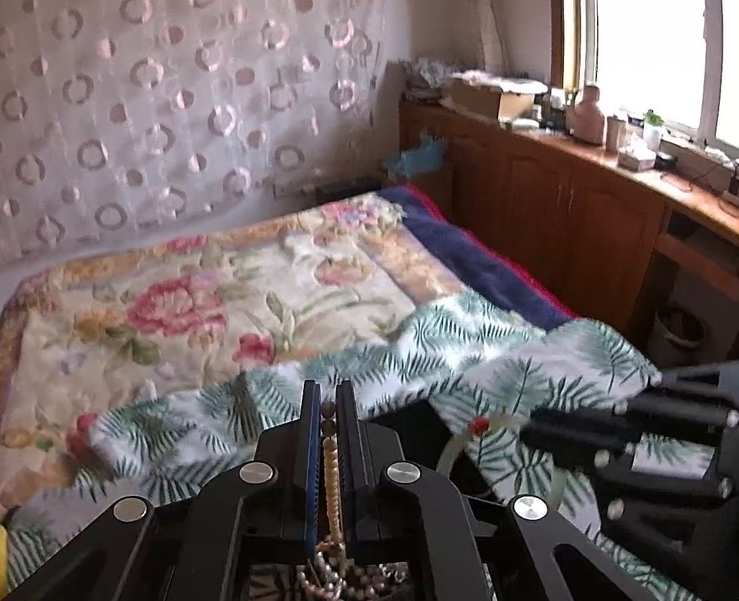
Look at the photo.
* **viewer distance to the surface at (201,510):** 63 millimeters
* **point-to-point distance the surface at (491,32)–the surface at (282,309):** 1759 millimeters
* **closer: the surface at (491,32) or the surface at (282,309):** the surface at (282,309)
* **deeper object, the surface at (203,69) vs the surface at (448,433):** the surface at (203,69)
